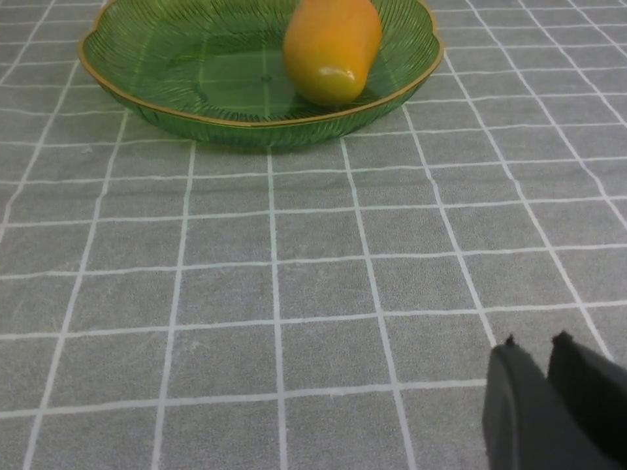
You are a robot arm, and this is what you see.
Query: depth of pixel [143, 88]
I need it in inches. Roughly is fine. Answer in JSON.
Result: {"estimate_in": 17}
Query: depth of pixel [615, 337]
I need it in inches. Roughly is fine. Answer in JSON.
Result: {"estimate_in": 10}
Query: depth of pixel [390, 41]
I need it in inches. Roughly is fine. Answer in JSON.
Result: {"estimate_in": 18}
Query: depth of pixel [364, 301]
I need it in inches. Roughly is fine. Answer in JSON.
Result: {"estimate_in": 11}
